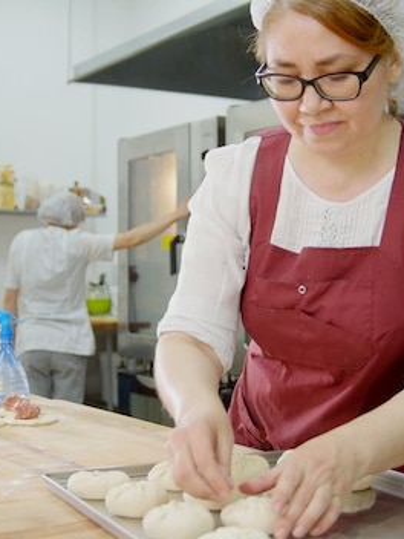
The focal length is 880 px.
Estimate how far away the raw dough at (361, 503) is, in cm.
126.1
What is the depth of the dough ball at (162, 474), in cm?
134.0
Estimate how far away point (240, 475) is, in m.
1.376
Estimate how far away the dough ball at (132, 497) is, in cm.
122.8
